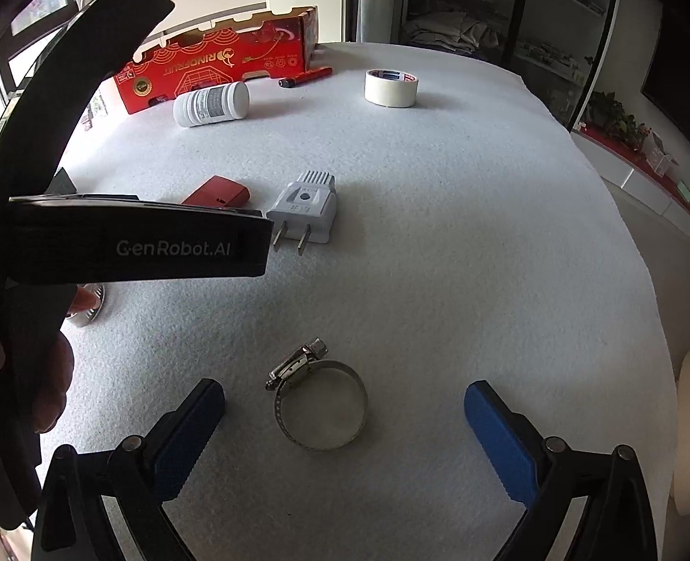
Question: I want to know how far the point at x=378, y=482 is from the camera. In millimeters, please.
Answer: 90 millimeters

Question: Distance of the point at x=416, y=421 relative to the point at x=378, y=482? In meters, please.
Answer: 0.030 meters

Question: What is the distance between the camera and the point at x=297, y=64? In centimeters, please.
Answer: 29.4 centimeters

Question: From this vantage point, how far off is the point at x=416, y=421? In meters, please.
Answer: 0.104 meters

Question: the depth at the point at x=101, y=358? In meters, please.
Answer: 0.112 meters

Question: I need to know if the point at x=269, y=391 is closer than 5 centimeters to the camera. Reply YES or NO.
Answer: NO

